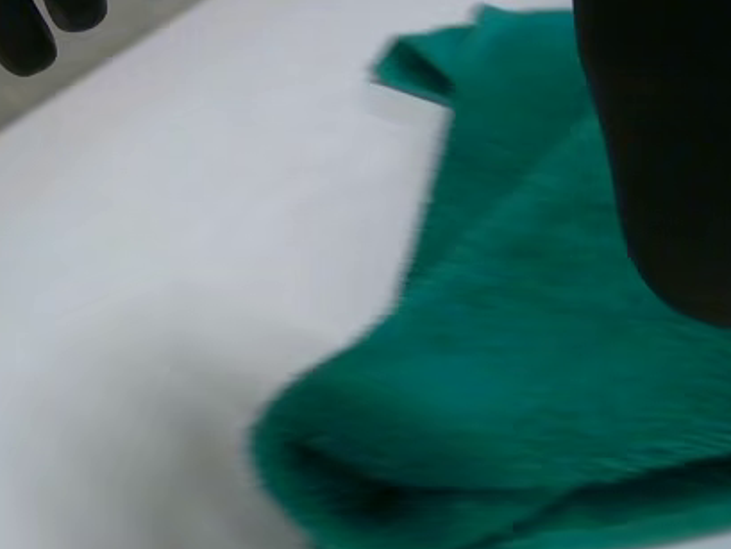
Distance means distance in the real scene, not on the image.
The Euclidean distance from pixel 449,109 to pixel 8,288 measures 27.0 cm.
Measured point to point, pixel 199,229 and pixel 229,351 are 10.2 cm apart.
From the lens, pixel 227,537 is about 23.3 cm away.
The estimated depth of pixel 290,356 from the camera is 28.9 cm.
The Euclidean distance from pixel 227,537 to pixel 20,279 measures 23.7 cm.
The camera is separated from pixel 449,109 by 38.3 cm.
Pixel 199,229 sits 37.8 cm from the camera.
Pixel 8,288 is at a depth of 38.6 cm.
